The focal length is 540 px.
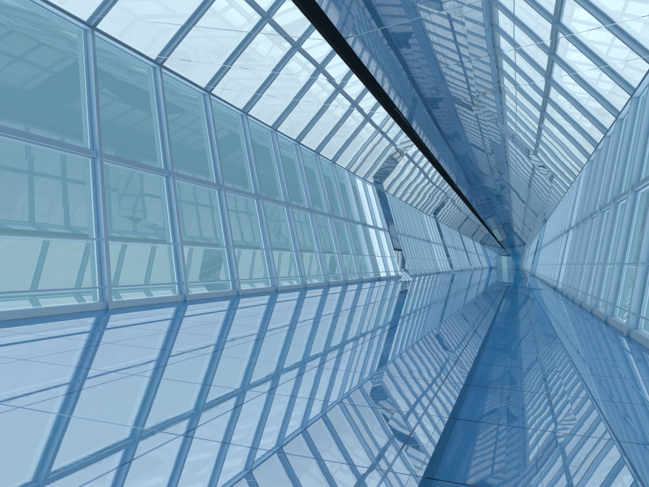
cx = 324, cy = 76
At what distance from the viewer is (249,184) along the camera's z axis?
36.7 m

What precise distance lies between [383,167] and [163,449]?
17.5 metres

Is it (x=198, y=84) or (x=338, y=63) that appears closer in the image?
(x=338, y=63)

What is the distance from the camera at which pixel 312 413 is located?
3040 millimetres

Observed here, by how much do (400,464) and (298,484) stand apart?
1.68ft

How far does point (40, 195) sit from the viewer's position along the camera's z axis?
46.3m

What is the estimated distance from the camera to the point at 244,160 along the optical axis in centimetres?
3843

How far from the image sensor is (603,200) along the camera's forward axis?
13.1 metres

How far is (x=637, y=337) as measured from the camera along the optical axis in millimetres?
6771

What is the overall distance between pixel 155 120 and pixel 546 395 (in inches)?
1735

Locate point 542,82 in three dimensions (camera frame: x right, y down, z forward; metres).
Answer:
(4.06, 0.11, 9.98)

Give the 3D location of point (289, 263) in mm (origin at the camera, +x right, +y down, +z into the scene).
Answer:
(-2118, 11269, 32306)

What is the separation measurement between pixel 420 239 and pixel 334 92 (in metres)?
30.0

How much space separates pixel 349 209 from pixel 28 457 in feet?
123

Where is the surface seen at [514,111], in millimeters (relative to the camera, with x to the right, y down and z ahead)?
(4111, 773, 11622)

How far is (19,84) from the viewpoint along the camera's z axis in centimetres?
5074

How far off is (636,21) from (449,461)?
7293 mm

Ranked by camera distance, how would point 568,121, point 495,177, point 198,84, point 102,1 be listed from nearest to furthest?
point 102,1 → point 198,84 → point 568,121 → point 495,177

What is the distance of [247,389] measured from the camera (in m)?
3.51

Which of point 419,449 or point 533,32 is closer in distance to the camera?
point 419,449

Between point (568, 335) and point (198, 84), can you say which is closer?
point (568, 335)

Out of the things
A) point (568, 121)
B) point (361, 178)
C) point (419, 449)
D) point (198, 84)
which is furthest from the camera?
point (361, 178)

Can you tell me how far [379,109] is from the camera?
10.4 metres
